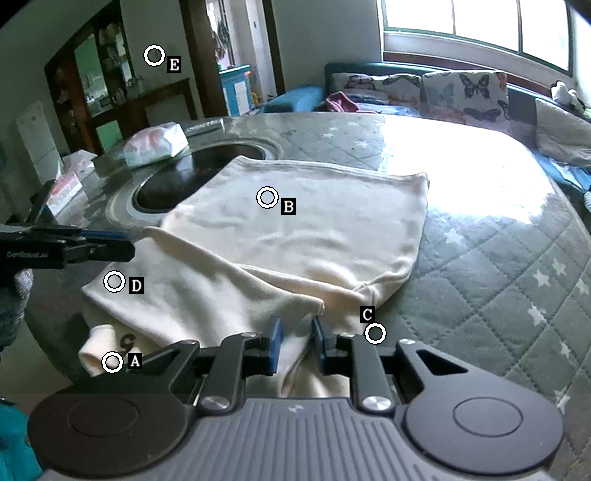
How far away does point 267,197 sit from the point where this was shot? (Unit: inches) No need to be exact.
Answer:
roughly 12 inches
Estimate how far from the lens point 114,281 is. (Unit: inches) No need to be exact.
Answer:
roughly 8 inches
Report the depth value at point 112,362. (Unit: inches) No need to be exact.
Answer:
roughly 6 inches
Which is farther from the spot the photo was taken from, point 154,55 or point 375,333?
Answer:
point 154,55
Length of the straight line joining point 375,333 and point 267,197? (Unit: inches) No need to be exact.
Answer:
roughly 8 inches
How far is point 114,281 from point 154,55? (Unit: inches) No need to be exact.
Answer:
roughly 121 inches
